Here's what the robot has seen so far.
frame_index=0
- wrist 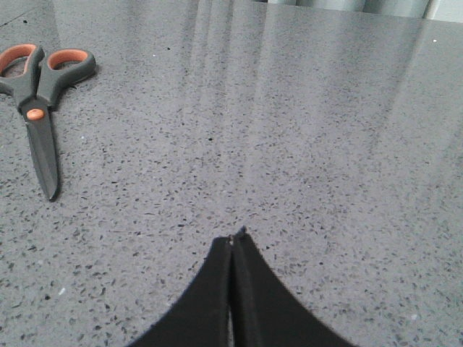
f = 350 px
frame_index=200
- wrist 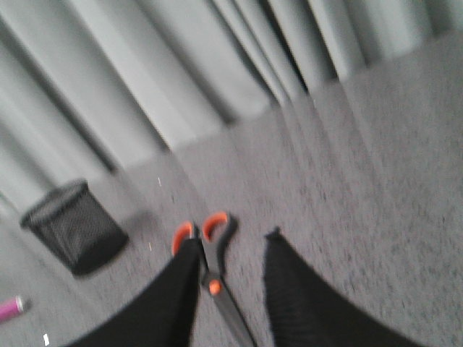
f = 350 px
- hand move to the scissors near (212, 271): 1.9cm left, 13.8cm down, 17.7cm forward.
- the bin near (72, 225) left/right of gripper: Left.
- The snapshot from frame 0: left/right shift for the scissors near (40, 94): 13.6cm left.
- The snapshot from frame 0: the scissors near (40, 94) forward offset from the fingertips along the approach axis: 15.8cm.
